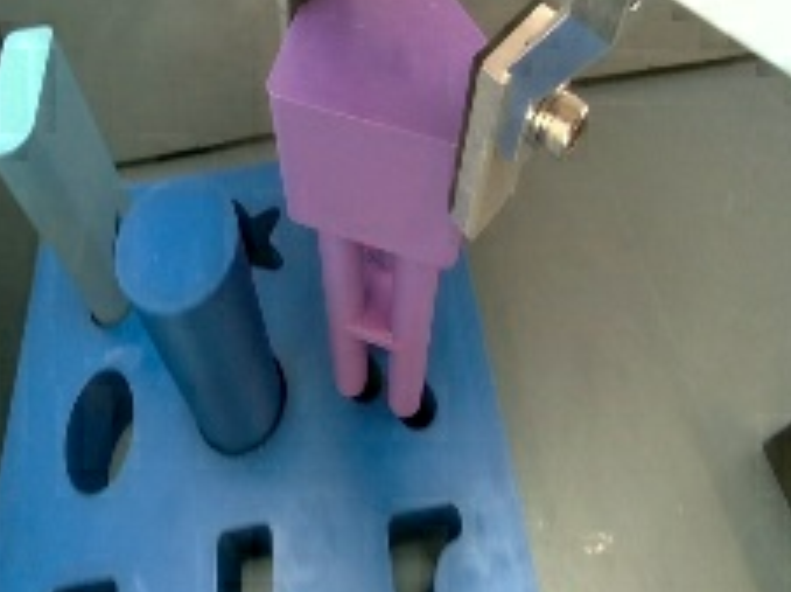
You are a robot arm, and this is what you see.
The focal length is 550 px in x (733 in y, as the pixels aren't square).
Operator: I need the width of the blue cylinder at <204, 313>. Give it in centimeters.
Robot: 4
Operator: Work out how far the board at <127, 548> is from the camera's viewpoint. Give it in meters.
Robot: 0.23
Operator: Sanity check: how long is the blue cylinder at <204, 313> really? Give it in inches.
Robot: 4
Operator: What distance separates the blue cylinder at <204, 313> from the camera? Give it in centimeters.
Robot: 17
